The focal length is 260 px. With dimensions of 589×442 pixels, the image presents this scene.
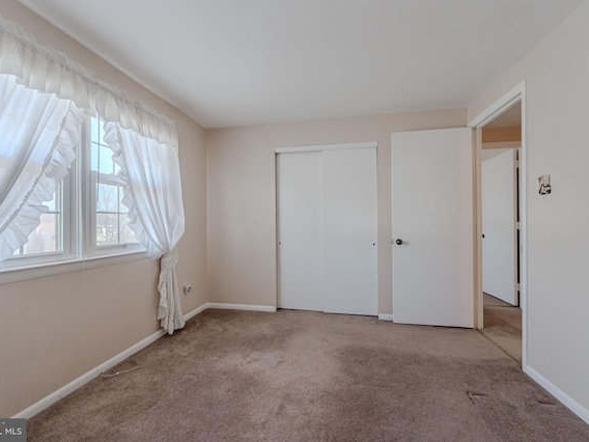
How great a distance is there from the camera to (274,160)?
139 inches

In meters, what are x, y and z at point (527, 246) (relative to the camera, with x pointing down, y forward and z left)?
(0.19, 2.10, -1.79)

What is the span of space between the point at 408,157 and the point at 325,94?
1.20 metres

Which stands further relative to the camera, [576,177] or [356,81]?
[356,81]

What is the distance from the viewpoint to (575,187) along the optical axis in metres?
1.68

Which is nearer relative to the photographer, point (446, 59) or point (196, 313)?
point (446, 59)

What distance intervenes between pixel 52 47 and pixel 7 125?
68 cm

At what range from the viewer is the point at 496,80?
2532mm

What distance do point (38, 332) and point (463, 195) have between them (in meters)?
3.85

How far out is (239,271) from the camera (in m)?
3.64

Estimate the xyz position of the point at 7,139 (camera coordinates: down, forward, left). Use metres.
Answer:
(-0.43, 1.34, 1.51)

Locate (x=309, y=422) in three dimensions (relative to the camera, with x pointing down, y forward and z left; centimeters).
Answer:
(118, 155, -8)

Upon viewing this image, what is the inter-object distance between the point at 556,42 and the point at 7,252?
357cm

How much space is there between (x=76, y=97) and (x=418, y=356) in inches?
129

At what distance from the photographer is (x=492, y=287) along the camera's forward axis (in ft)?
13.9

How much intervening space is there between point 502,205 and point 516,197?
0.23 m

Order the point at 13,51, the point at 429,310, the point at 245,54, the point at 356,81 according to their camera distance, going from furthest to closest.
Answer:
1. the point at 429,310
2. the point at 356,81
3. the point at 245,54
4. the point at 13,51

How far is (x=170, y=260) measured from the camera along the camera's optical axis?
2684 mm

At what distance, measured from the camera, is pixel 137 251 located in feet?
7.86

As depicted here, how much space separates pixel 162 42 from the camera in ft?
6.13

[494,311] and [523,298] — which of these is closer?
[523,298]

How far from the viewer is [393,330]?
293 centimetres

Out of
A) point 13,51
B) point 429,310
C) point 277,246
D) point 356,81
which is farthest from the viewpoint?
point 277,246
